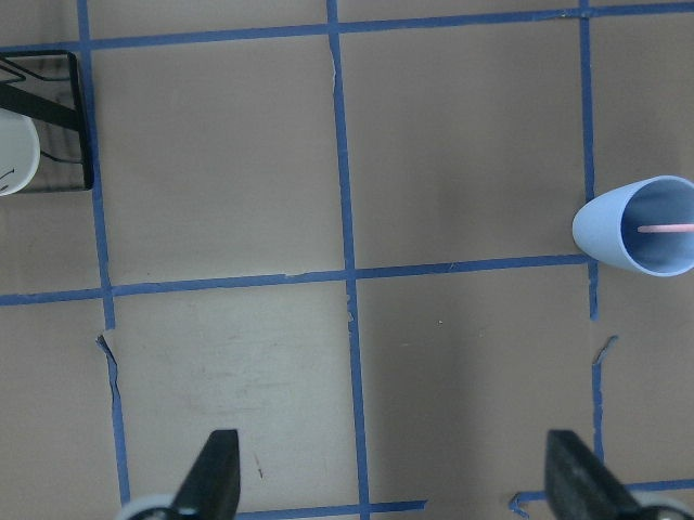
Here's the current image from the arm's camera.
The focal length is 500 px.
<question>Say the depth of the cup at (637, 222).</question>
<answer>The cup at (637, 222) sits about 47.7 centimetres away.</answer>
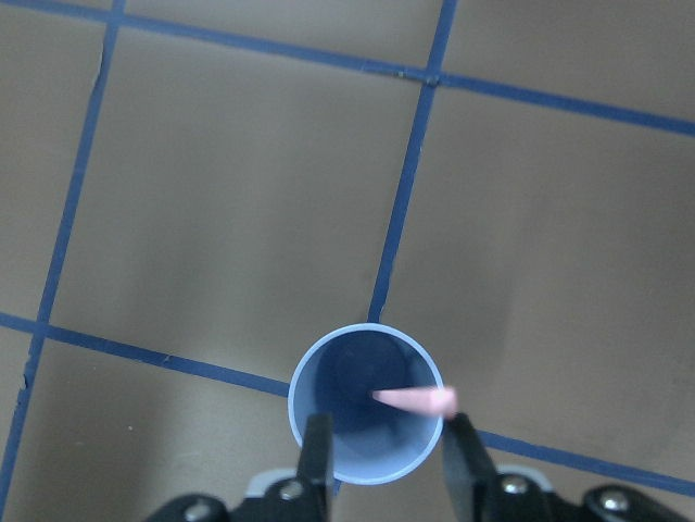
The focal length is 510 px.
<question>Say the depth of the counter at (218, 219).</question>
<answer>The counter at (218, 219) sits about 36.7 centimetres away.</answer>
